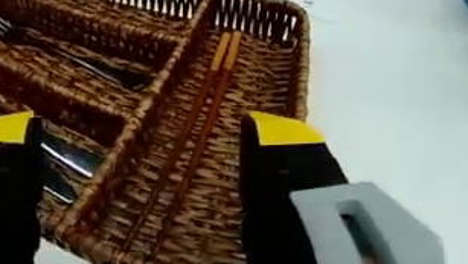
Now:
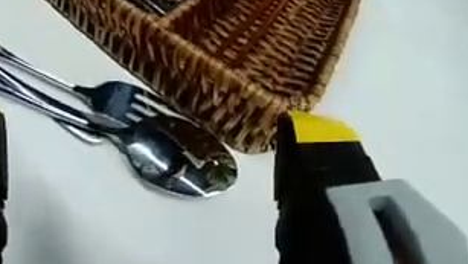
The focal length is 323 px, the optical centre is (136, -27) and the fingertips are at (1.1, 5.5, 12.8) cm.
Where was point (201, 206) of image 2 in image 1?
out of view
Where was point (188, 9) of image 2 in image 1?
[96, 191]
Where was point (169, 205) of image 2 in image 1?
out of view
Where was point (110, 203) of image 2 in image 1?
out of view
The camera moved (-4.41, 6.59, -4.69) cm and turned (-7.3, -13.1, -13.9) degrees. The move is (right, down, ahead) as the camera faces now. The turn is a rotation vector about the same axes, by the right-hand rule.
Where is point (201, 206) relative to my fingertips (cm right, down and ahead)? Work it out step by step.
Same point in image 1: out of view, so can't triangulate
Depth by eye ≈ 13.6 cm
Right of the camera ≈ 3.5 cm
Down from the camera ≈ 12.4 cm
Offset = (right, down, depth) - fingertips = (3.5, 12.4, 13.6) - (1.1, 5.5, 12.8) = (2.4, 6.9, 0.8) cm
Would the fingertips close on that exact spot? no
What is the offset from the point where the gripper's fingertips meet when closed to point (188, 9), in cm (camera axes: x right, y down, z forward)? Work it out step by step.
Same point in image 1: (96, 191)
Lens distortion: too large to triangulate
Depth by eye ≈ 20.1 cm
Right of the camera = (x - centre x) × depth / focal length = (188 - 136) × 20.1 / 323 = 3.2 cm
Down from the camera = (y - centre y) × depth / focal length = (9 - (-27)) × 20.1 / 323 = 2.2 cm
Offset = (right, down, depth) - fingertips = (3.2, 2.2, 20.1) - (1.1, 5.5, 12.8) = (2.1, -3.3, 7.3) cm
Would the fingertips close on that exact spot? no
